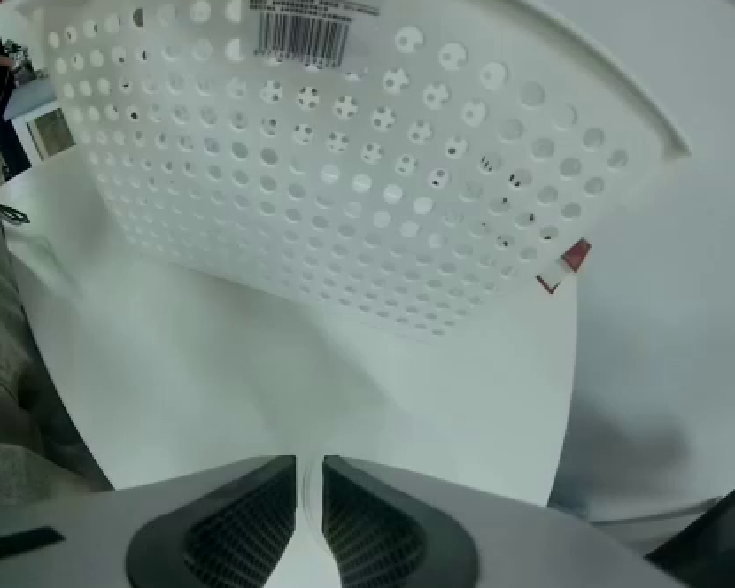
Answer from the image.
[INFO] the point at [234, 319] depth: 0.184 m.
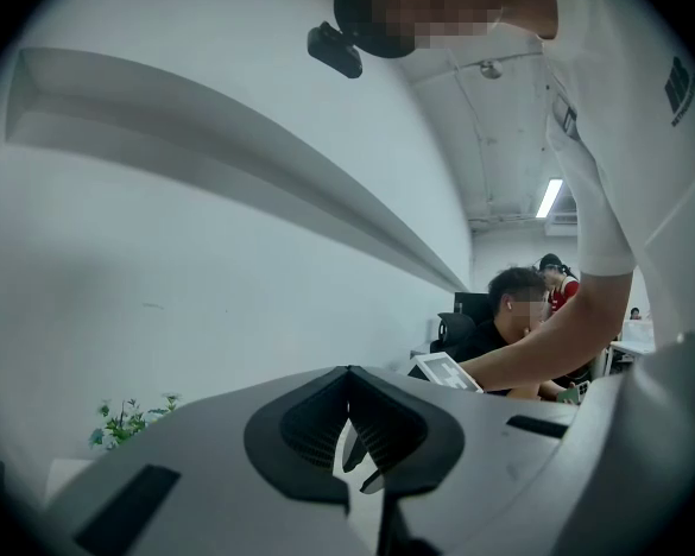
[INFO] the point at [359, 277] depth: 0.801 m.
